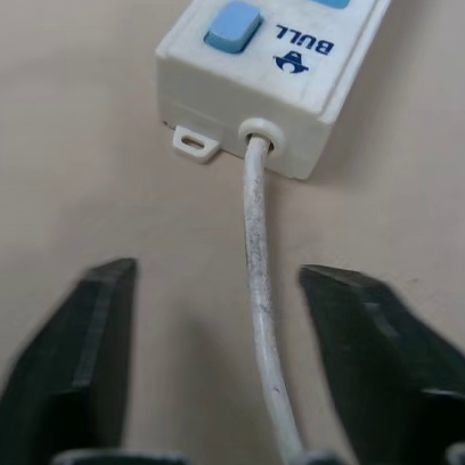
I'd like the distance from the camera to the power strip. Tell me briefly. Answer: Roughly 14.8 centimeters from the viewpoint.
To pick up the blue switch at [236, 23], how wide is it across? Tell me briefly. Answer: 1.3 centimeters wide.
Depth estimate for the blue switch at [236, 23], please. Tell me briefly. Answer: Looks like 14.9 centimeters.
